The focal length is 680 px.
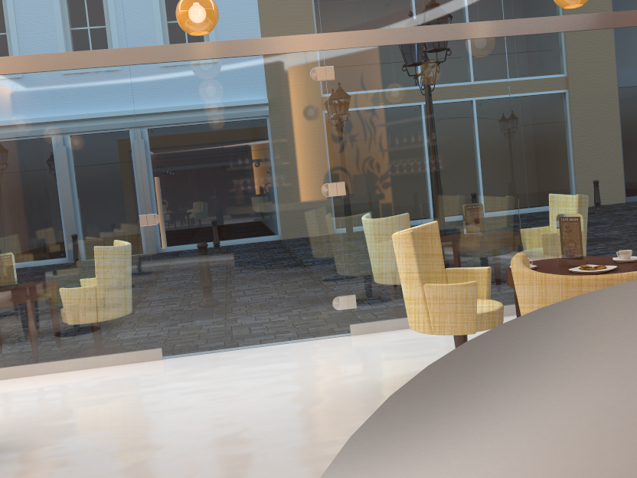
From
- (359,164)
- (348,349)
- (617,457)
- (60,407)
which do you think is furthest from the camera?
(359,164)

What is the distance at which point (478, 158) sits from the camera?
6064mm

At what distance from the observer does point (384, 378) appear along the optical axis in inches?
183

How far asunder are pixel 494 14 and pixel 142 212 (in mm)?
3533

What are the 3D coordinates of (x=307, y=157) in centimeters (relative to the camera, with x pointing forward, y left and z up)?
(586, 10, 71)

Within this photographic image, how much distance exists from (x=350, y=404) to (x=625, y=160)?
3.76m

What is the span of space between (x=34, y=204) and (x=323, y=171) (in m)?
2.43

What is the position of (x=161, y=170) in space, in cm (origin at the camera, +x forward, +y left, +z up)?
(571, 132, 58)

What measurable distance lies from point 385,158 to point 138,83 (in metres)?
2.20

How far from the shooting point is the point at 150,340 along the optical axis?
5.79 metres

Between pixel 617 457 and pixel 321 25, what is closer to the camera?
pixel 617 457

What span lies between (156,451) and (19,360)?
8.30 feet

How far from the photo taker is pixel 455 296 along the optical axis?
4.18 meters

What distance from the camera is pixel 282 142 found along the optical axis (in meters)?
5.82

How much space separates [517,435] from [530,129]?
19.0ft

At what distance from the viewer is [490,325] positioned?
430 centimetres

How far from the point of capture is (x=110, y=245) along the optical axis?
224 inches

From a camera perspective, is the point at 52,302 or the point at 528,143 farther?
the point at 528,143

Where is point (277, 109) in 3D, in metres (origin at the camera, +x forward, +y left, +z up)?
(5.80, 0.35, 1.11)

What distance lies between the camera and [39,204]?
5.60 metres

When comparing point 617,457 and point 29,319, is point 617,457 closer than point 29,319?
Yes

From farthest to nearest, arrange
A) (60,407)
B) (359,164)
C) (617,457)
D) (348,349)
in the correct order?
(359,164) > (348,349) > (60,407) > (617,457)

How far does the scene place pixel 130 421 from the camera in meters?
4.26
